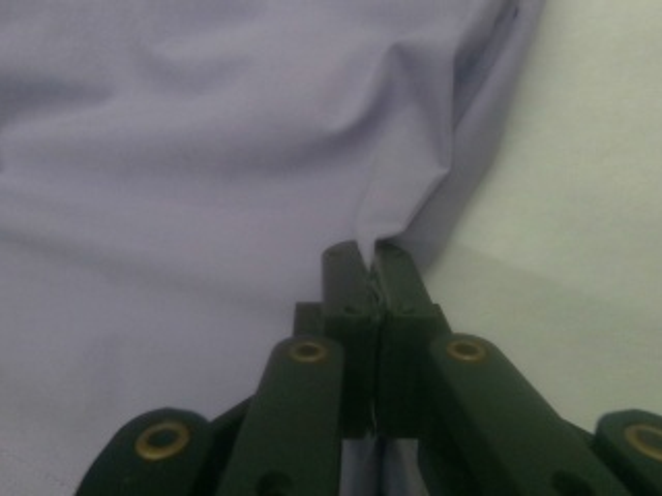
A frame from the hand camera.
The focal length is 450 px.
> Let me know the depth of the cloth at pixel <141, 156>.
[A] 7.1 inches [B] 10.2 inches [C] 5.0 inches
C
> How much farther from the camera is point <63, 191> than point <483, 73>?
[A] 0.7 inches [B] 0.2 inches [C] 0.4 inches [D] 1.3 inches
D
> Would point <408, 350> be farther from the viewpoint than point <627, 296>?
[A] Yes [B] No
B
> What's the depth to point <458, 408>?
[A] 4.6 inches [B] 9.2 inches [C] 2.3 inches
C
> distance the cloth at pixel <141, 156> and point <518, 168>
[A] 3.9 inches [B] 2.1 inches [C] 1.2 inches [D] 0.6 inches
A
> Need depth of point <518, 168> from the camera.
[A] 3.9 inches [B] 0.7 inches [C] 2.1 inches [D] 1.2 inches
A
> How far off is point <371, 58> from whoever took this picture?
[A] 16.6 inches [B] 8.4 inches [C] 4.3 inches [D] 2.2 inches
C
